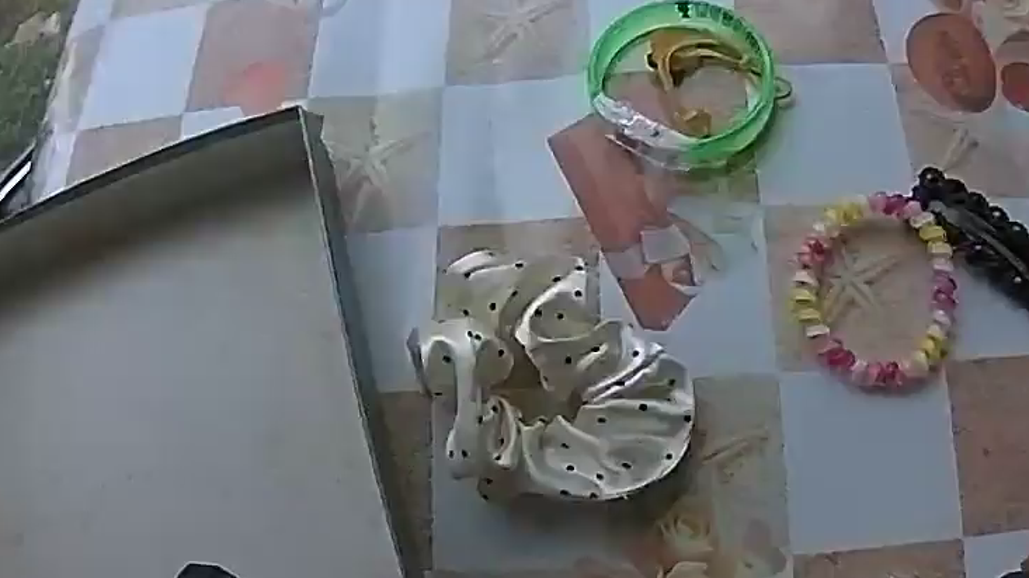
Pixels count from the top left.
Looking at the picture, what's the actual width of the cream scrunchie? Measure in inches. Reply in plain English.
The breadth of the cream scrunchie is about 3.7 inches.

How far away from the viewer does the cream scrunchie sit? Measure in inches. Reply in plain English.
The cream scrunchie is at a depth of 11.6 inches.

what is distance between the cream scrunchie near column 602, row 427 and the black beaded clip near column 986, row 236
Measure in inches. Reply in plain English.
The 3D distance between the cream scrunchie near column 602, row 427 and the black beaded clip near column 986, row 236 comes to 6.6 inches.

